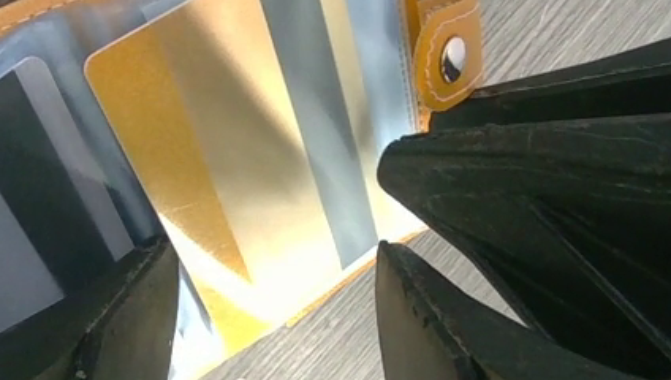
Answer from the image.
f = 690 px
depth order the point at 344,279 vs the point at 600,73 - farther	the point at 344,279
the point at 575,59–the point at 466,268 distance	0.078 metres
z offset the point at 162,247 from the point at 102,333	0.045 metres
range to the point at 575,59	0.226 metres
the point at 466,268 depth	0.238 metres
